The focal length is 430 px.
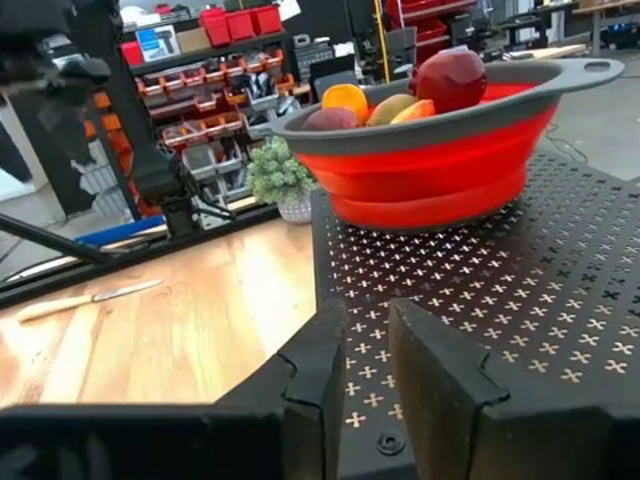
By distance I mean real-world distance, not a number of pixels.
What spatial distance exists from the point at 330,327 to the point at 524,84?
30.6cm

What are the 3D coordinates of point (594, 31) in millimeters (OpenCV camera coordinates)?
(3769, -2872, 5852)

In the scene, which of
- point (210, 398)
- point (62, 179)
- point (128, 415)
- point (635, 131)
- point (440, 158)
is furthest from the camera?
point (62, 179)

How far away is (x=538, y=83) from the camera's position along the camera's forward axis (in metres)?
0.304

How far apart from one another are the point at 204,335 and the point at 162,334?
62 mm

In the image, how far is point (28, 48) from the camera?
0.353m

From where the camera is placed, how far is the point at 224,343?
0.466 m

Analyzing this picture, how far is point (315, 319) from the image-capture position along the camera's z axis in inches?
3.62

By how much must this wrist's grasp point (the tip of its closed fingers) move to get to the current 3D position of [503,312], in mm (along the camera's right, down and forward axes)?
(72, 14, 85)

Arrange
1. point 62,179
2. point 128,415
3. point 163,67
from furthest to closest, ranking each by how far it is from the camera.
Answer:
point 62,179 → point 163,67 → point 128,415

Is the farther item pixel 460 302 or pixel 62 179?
pixel 62 179

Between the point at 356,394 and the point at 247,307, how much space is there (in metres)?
0.371

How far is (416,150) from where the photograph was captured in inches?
8.93

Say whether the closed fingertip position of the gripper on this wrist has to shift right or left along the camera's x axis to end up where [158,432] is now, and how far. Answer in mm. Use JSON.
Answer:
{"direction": "left", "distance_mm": 25}

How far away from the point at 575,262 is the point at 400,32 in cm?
464.4

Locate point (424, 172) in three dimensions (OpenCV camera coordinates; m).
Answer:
(0.058, -0.037, 0.239)

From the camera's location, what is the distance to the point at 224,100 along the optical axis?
227.7 cm

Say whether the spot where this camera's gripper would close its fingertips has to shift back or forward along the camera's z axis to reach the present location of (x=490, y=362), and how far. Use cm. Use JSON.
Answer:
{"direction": "back", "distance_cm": 3.9}

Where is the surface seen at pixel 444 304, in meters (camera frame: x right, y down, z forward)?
(0.061, 0.032, 0.210)

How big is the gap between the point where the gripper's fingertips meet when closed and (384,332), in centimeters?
9.8

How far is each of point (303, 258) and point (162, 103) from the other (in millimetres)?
1959

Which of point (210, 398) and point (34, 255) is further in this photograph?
point (34, 255)

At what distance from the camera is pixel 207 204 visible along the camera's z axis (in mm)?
806

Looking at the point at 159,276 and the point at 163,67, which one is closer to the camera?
the point at 159,276

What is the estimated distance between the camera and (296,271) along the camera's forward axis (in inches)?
22.91

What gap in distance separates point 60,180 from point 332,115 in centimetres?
481.0

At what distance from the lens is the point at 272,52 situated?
7.376 ft
